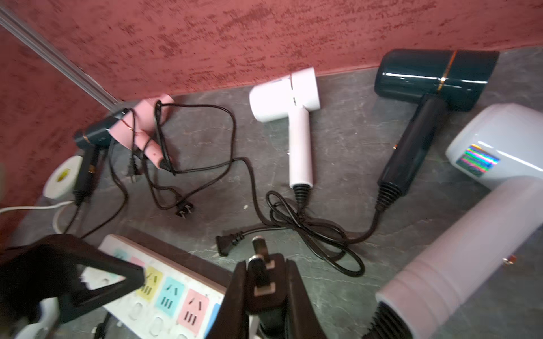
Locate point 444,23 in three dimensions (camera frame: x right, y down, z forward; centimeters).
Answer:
(27.7, -20.8, 29.8)

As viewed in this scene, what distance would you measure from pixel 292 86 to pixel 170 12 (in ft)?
1.02

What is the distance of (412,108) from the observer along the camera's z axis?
29.1cm

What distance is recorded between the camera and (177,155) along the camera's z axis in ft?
1.41

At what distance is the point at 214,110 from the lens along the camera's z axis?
0.47 metres

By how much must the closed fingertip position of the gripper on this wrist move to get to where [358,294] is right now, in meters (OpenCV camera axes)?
(0.098, 0.080, 0.112)

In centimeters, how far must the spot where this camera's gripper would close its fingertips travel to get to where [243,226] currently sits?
20.3

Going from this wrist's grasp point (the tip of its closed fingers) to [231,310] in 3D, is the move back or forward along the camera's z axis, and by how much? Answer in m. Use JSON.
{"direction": "back", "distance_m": 0.030}

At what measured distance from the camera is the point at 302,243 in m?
0.25

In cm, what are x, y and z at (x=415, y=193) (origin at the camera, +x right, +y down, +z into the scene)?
(18.2, 3.1, 23.5)

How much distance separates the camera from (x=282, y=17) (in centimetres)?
34.8

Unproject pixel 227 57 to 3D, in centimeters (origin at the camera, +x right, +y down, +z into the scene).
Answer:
(-9.6, -23.9, 45.1)

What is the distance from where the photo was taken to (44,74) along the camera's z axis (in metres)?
0.58

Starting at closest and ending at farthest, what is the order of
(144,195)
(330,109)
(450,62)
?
(450,62) → (330,109) → (144,195)

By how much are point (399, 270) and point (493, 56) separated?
0.810ft

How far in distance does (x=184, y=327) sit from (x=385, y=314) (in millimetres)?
214

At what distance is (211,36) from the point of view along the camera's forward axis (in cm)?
41.5

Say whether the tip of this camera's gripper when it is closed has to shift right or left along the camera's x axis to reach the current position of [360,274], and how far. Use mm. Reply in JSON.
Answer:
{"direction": "right", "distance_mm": 97}

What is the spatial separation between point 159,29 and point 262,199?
43.6 centimetres

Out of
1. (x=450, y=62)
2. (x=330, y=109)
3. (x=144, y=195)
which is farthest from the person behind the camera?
(x=144, y=195)

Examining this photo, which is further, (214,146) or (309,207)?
(214,146)

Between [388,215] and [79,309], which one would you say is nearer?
[79,309]

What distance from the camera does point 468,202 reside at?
212 mm

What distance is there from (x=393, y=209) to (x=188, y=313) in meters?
0.28

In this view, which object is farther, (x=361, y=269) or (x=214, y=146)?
(x=214, y=146)

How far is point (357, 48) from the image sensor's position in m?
0.36

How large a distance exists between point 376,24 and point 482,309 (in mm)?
375
